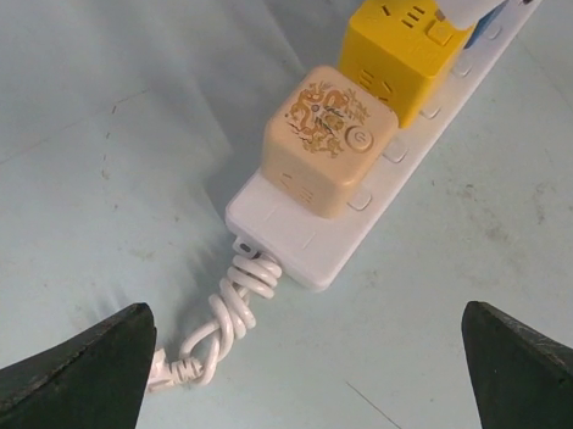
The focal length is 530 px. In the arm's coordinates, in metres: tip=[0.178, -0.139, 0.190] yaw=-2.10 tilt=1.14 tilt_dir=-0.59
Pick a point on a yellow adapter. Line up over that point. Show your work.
Yellow adapter: pixel (401, 45)
Where the gripper would land: (273, 354)
Gap right in the picture ~ 0.062 m
Gap up in the picture ~ 0.163 m
Picture right, in the arm's axes = (cos(yaw), sin(yaw)) = (cos(-2.10), sin(-2.10)) = (-0.505, -0.863)
Picture up, in the arm's axes = (-sin(yaw), cos(yaw)) = (0.863, -0.505)
Move = gap right * picture right + gap up * picture up = 0.062 * (-0.505, -0.863) + 0.163 * (0.863, -0.505) = (0.109, -0.136) m
Target = tip + move = (0.178, -0.139) + (0.109, -0.136) = (0.287, -0.275) m
Distance to move = sqrt(0.109**2 + (-0.136)**2) = 0.174 m
Already lined up (within 0.02 m)? 0.174 >= 0.02, so no
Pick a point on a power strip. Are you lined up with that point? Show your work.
Power strip: pixel (311, 243)
Where the gripper would land: (273, 354)
Gap right in the picture ~ 0.020 m
Gap up in the picture ~ 0.065 m
Picture right, in the arm's axes = (cos(yaw), sin(yaw)) = (cos(-2.10), sin(-2.10)) = (-0.505, -0.863)
Picture up, in the arm's axes = (-sin(yaw), cos(yaw)) = (0.863, -0.505)
Move = gap right * picture right + gap up * picture up = 0.020 * (-0.505, -0.863) + 0.065 * (0.863, -0.505) = (0.046, -0.050) m
Target = tip + move = (0.178, -0.139) + (0.046, -0.050) = (0.224, -0.189) m
Distance to move = sqrt(0.046**2 + (-0.050)**2) = 0.068 m
Lined up (within 0.02 m)? 0.068 >= 0.02, so no
